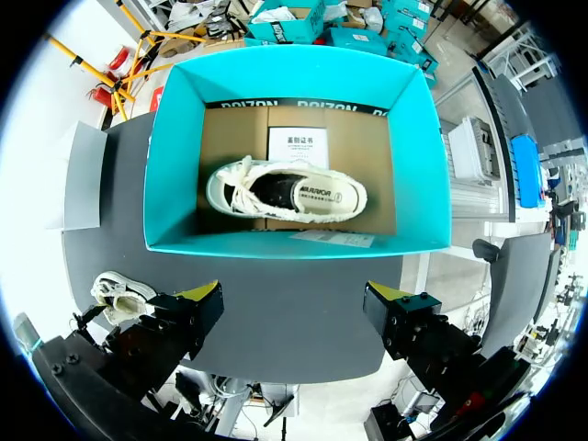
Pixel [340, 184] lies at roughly 29.4 cm from the camera.
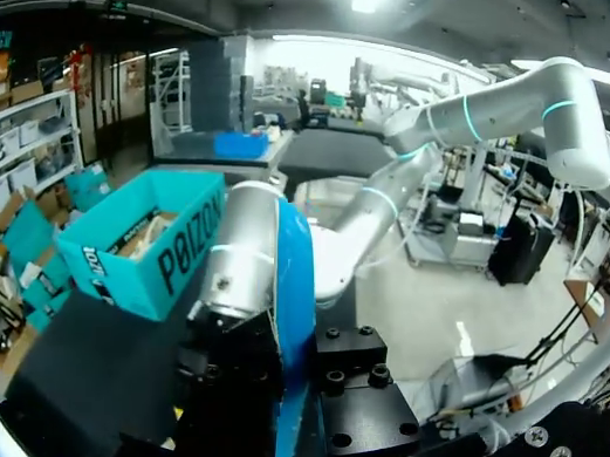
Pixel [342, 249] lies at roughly 42.5 cm from the camera.
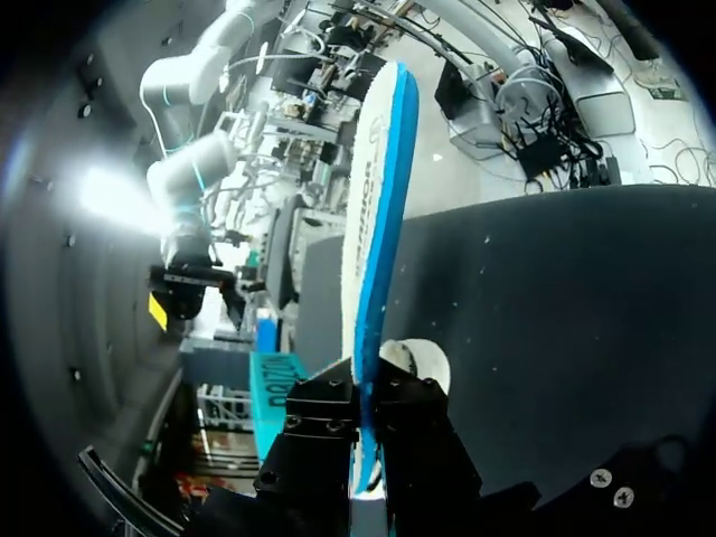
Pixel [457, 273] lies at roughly 21.9 cm from the camera.
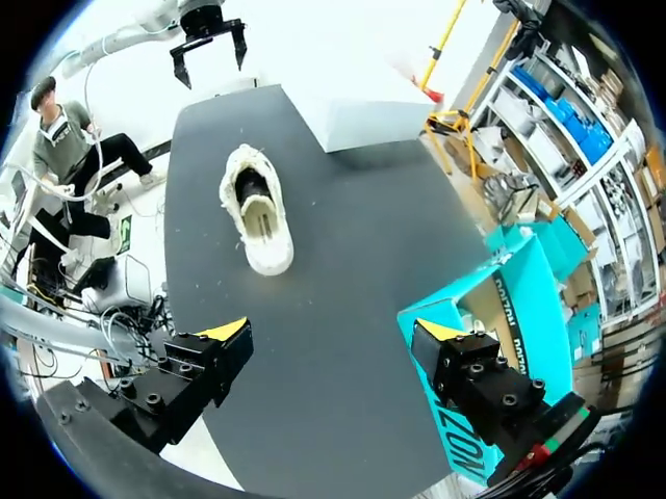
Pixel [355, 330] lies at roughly 33.2 cm from the camera.
